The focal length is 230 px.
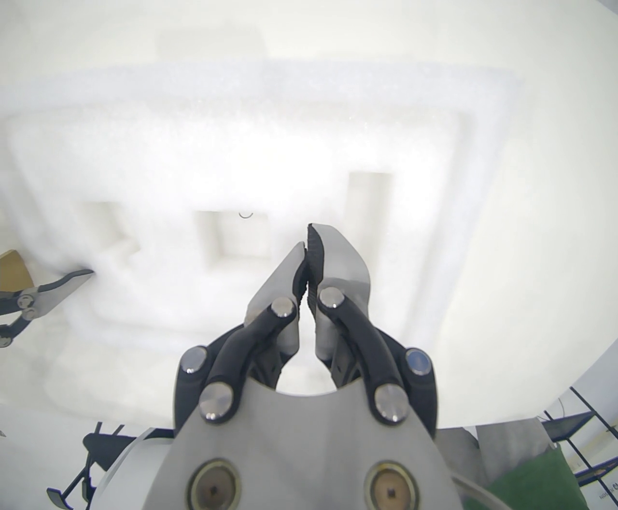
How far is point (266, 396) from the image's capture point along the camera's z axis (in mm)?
61

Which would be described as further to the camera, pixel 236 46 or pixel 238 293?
pixel 238 293

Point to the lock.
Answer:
(11, 275)

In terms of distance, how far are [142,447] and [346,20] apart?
0.658 m

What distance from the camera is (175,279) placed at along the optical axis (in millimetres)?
185

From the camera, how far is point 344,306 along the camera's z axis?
0.083 m

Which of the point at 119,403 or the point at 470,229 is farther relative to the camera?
the point at 119,403

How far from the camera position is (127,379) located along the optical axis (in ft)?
0.955

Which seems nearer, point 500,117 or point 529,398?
point 500,117

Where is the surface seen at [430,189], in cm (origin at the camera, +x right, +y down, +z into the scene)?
(9.2, -4.1, 17.4)

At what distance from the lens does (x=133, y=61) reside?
0.136m

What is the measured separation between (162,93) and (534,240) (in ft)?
1.081

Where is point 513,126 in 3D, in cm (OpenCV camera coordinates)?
(15.4, -8.9, 16.5)

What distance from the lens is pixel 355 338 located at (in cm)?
7.3

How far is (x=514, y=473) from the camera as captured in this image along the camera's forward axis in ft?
1.599

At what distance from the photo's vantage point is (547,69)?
5.77 inches

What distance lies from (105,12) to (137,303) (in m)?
0.208

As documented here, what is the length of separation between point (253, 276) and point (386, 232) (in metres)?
0.114
